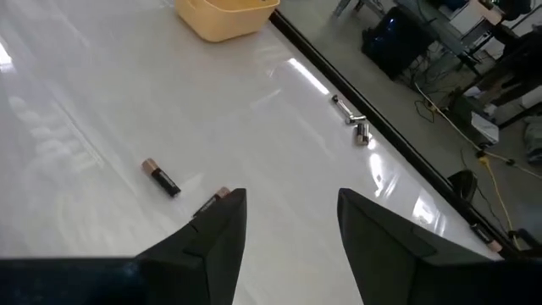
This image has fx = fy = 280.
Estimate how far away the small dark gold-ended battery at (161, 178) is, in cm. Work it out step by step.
True size ~ 4.4 cm
Edge pixels: (144, 161), (177, 194)
Size in the image = sqrt((177 - 144)**2 + (194 - 161)**2) = 47 px
Depth = focal length * true size / size in the image = 280 * 4.4 / 47 = 26.2 cm
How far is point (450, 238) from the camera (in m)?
0.40
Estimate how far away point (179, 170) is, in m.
0.28
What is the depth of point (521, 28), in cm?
264.4
